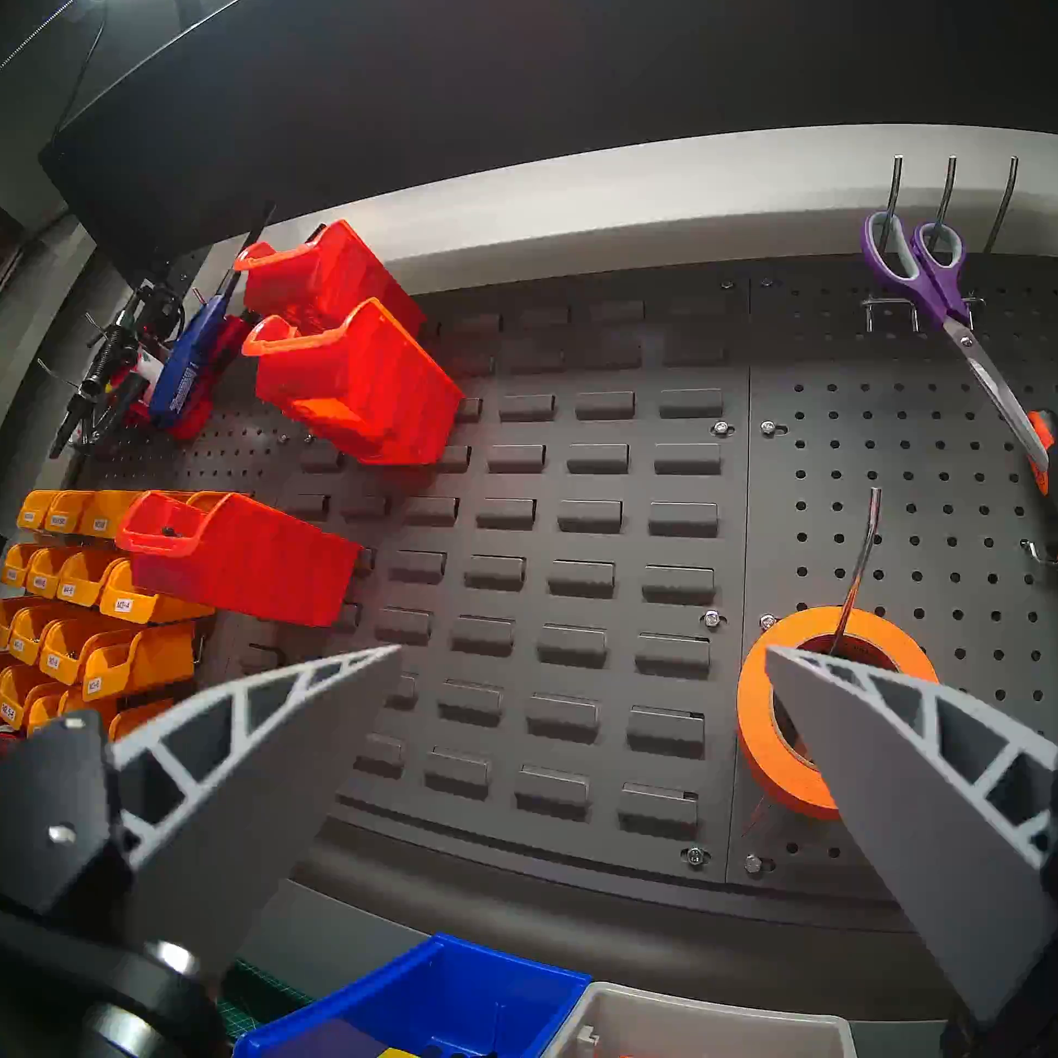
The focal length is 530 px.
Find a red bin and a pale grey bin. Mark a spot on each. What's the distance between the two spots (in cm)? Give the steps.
Red bin: at (231, 554), depth ≈ 33.7 cm
Pale grey bin: at (615, 1022), depth ≈ 25.8 cm
Offset in the image plane ≈ 36.6 cm
Depth offset = 33.7 - 25.8 = 7.9 cm
Total distance = √(offset in the image plane² + depth offset²) = √(36.6² + 7.9²) = 37.4 cm
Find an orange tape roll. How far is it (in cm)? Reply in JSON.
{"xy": [873, 641], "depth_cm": 29.6}
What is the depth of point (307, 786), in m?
0.077
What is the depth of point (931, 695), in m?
0.073
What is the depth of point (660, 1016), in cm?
25.4
